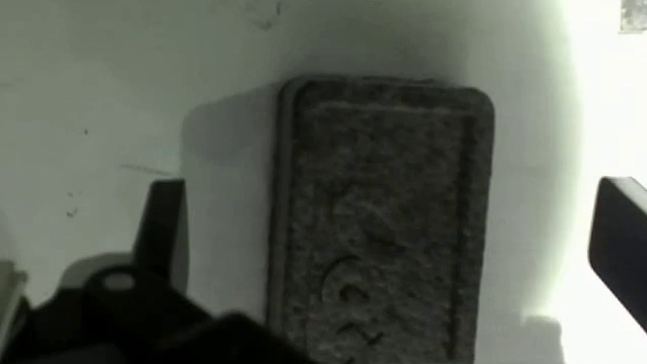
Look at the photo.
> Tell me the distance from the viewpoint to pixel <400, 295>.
7.3in
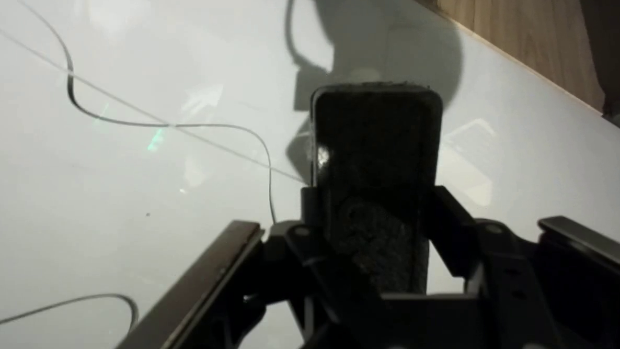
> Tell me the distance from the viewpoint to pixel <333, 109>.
6.0in
